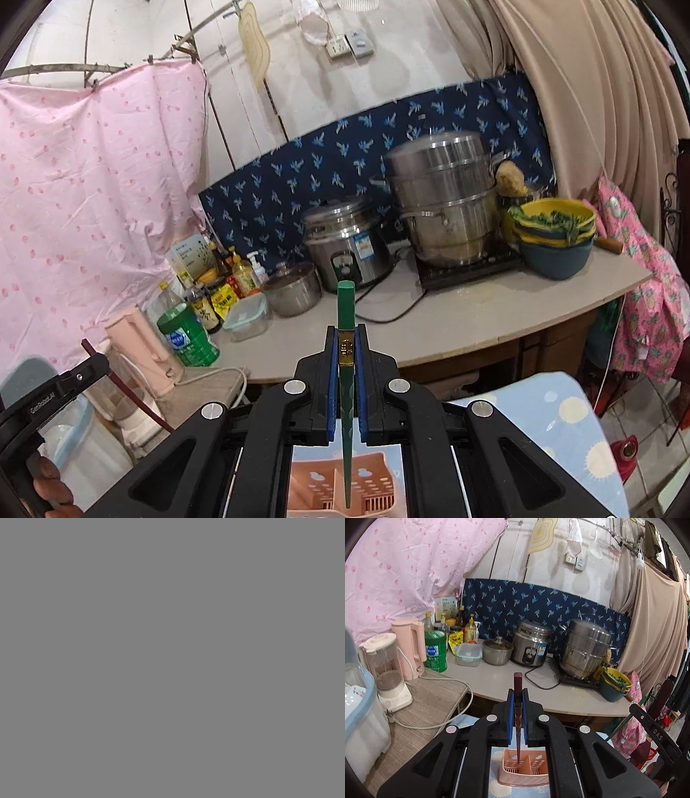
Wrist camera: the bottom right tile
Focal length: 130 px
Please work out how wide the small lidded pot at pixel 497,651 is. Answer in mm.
Probably around 178 millimetres.
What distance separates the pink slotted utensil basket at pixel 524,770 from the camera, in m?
That's 0.238 metres.
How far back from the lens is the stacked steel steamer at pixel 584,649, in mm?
The depth is 644 millimetres.
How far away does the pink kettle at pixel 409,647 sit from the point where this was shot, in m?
The pink kettle at pixel 409,647 sits about 0.379 metres away.
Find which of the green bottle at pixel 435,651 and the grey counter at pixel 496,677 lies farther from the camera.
The farther one is the grey counter.
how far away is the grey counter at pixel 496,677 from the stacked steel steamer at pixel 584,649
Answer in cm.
Best guess: 48.5 centimetres.
